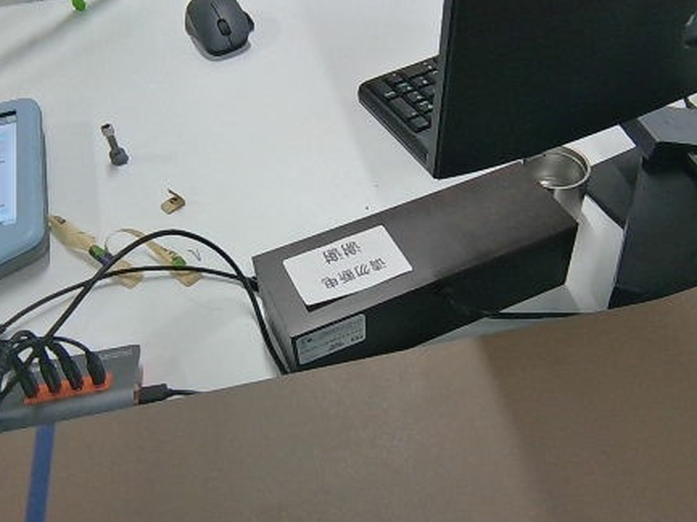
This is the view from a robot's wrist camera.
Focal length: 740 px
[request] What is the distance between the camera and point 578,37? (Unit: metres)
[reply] About 0.428 m.
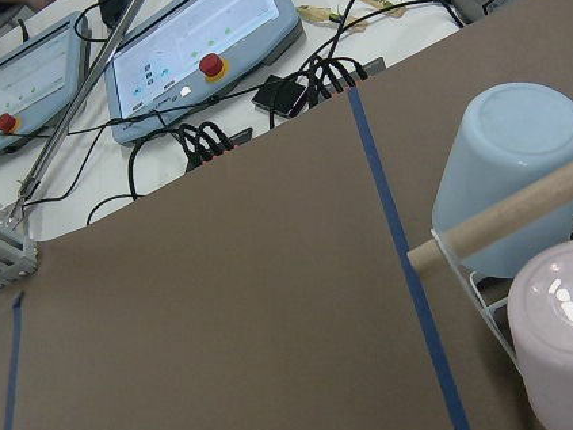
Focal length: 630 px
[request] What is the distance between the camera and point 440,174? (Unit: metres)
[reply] About 0.482 m.
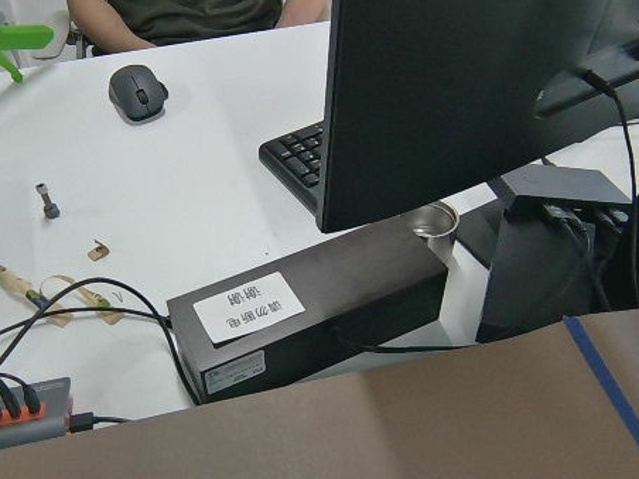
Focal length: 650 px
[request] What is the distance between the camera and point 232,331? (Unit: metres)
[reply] About 0.510 m.
